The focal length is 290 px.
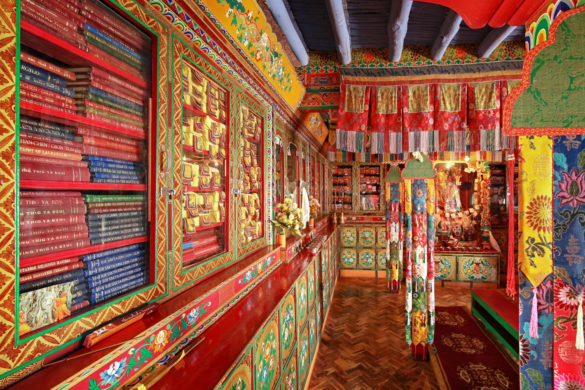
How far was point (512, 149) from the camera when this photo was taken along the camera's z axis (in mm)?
1622

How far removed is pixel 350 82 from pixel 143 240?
9.35 feet

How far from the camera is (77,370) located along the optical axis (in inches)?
33.9

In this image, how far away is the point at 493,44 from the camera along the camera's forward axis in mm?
2879

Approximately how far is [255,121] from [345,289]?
586 cm

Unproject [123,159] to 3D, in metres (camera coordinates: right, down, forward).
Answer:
(-0.73, -0.15, 1.27)

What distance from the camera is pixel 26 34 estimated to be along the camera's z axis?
2.85ft

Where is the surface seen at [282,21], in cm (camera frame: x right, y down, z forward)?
(-8, -139, 235)

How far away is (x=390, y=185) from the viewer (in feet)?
22.3

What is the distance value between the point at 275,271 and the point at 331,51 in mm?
2649

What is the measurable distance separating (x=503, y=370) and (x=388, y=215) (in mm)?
4052

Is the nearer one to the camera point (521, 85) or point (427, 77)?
point (521, 85)

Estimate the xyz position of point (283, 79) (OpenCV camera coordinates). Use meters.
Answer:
(-0.10, -1.28, 3.24)

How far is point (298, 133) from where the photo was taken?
4738 mm

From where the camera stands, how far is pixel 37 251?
0.91 m

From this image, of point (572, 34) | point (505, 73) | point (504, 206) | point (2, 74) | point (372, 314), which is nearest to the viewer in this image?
point (2, 74)

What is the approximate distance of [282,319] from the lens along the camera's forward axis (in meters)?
2.31

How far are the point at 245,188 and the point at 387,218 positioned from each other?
548 centimetres

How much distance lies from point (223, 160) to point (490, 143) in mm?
2887

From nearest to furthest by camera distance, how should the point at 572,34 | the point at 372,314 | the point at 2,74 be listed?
the point at 2,74, the point at 572,34, the point at 372,314

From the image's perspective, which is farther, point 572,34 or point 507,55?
point 507,55

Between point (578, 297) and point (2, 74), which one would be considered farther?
point (578, 297)

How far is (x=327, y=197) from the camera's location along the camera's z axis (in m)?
8.47
